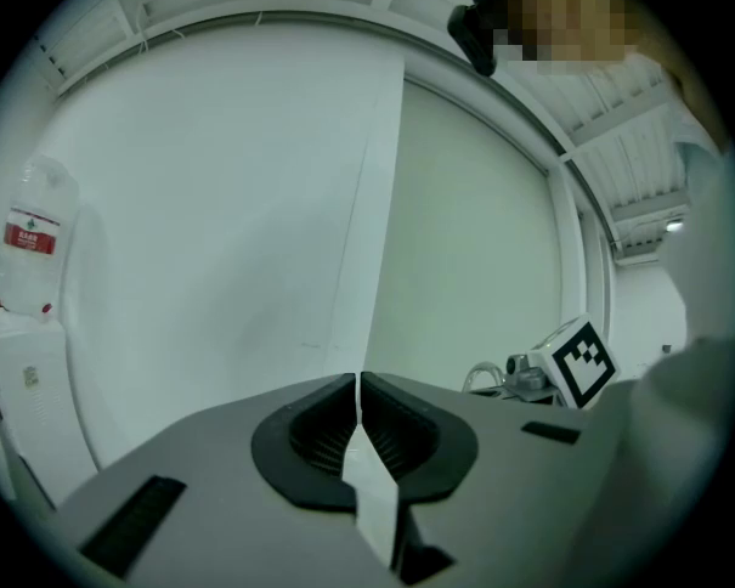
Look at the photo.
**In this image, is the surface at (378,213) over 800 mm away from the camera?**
no

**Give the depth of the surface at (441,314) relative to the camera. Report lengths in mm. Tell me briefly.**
Roughly 654 mm from the viewpoint.

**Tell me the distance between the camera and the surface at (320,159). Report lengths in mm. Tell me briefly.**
Approximately 405 mm.

